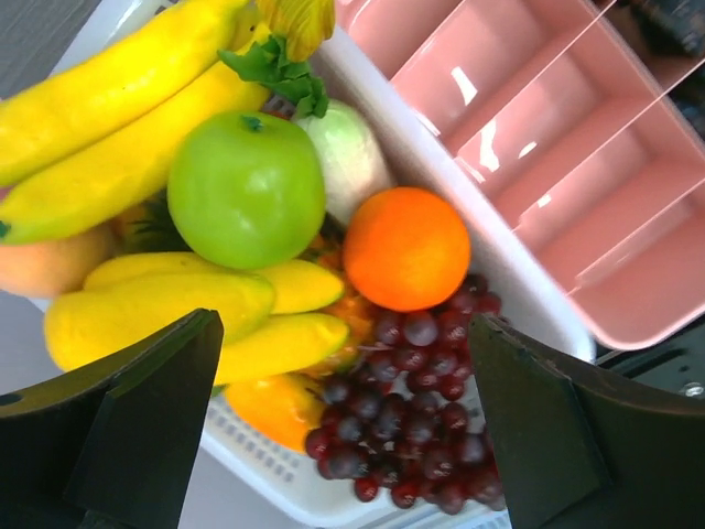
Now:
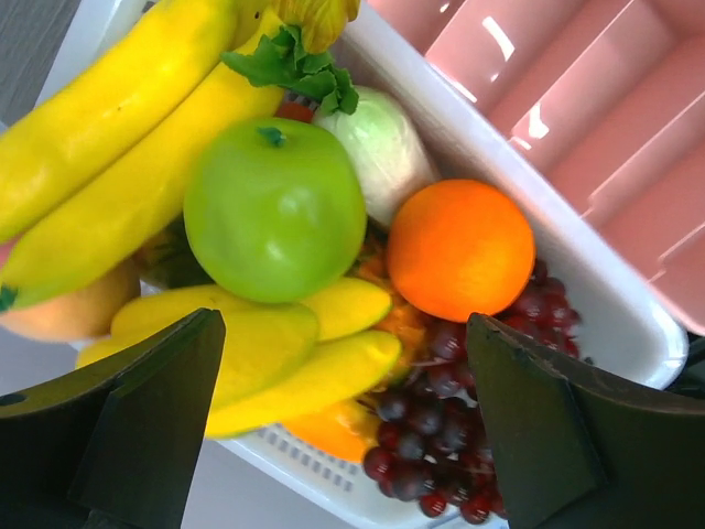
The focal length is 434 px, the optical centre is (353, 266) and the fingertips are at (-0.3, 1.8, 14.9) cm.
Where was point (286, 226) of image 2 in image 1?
[256, 199]
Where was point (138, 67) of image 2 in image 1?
[145, 56]
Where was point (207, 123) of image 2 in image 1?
[198, 111]
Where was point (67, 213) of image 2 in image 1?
[64, 169]
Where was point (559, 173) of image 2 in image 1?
[501, 198]
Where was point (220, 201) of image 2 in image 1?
[202, 172]
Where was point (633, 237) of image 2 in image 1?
[559, 258]
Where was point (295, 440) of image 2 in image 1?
[243, 425]
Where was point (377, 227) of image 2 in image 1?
[337, 226]
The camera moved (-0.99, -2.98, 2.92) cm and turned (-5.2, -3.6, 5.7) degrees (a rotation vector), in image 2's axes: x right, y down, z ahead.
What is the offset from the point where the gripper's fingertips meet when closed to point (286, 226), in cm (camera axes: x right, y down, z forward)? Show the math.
Same point in image 1: (256, 199)
Lens distortion: small
Corrected for the turn = (256, 199) rotated by (5.2, 3.6, -5.7) degrees = (275, 168)
Parallax in y = 168 - 226 = -58 px
Pixels from centre = 168 - 266 = -98 px
Depth = (focal length × move down - pixels from centre × move ahead) / parallax = (434 × (-2.98) - (-98) × 2.92) / (-58) = (-1293.32 - (-286.16)) / (-58) = -1007.16 / (-58) = 17.4 cm
Right of the camera = (x - centre x) × depth / focal length = (286 - 353) × 17.4 / 434 = -2.7 cm
Down from the camera = (y - centre y) × depth / focal length = (226 - 266) × 17.4 / 434 = -1.6 cm
Offset = (right, down, depth) - fingertips = (-2.7, -1.6, 17.4) - (-0.3, 1.8, 14.9) = (-2.4, -3.4, 2.5) cm
Would closing now pinch that exact spot? no
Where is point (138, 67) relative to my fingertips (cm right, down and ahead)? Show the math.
Same point in image 1: (145, 56)
Lens distortion: small
Corrected for the turn = (145, 56) rotated by (5.2, 3.6, -5.7) degrees = (147, 34)
Parallax in y = 34 - 67 = -33 px
Pixels from centre = 34 - 266 = -232 px
Depth = (focal length × move down - pixels from centre × move ahead) / parallax = (434 × (-2.98) - (-232) × 2.92) / (-33) = (-1293.32 - (-677.44)) / (-33) = -615.88 / (-33) = 18.7 cm
Right of the camera ≈ -9.5 cm
Down from the camera ≈ -8.6 cm
Offset = (right, down, depth) - fingertips = (-9.5, -8.6, 18.7) - (-0.3, 1.8, 14.9) = (-9.2, -10.4, 3.8) cm
Would closing now pinch that exact spot? no
